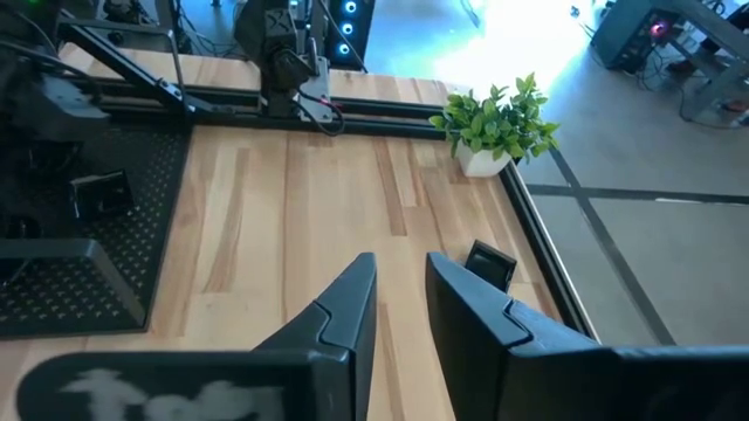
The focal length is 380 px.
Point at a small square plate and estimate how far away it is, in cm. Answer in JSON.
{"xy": [489, 263], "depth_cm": 50.7}
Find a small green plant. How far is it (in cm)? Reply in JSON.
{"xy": [496, 123], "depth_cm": 52.1}
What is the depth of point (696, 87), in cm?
293.8
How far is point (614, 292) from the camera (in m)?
1.608
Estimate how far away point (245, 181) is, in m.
0.528
